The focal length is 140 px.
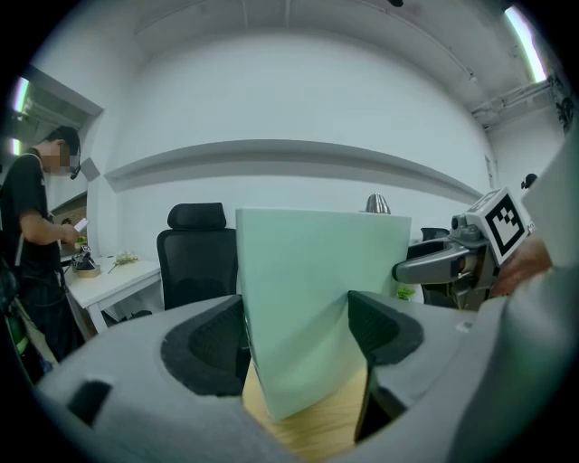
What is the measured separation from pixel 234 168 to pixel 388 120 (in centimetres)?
108.6

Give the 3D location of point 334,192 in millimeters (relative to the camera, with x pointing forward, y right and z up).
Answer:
(828, 262, 233)

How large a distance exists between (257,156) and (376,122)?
809 mm

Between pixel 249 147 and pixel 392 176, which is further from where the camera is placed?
pixel 392 176

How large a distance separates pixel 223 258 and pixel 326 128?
3.011 ft

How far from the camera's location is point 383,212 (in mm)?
259

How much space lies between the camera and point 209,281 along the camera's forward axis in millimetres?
646

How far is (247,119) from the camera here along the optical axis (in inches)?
24.39

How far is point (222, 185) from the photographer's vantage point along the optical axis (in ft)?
2.56

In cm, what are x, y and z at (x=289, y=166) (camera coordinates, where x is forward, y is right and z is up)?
(80.1, -2.3, 38.5)

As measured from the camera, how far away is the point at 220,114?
23.77 inches

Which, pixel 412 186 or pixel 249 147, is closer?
pixel 249 147

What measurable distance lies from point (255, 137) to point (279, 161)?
0.681ft

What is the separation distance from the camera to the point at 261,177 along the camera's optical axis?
794mm

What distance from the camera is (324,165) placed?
32.02 inches

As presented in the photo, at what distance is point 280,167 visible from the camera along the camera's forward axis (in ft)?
2.62

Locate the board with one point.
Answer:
[317, 298]
